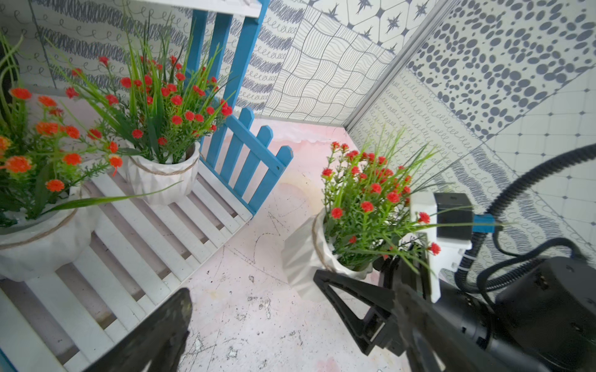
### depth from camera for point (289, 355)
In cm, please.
29 cm

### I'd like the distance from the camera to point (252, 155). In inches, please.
12 in

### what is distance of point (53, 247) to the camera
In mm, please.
196 mm

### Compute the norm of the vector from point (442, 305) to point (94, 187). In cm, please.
43 cm

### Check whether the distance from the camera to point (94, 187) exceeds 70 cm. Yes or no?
no

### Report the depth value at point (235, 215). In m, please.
0.36 m

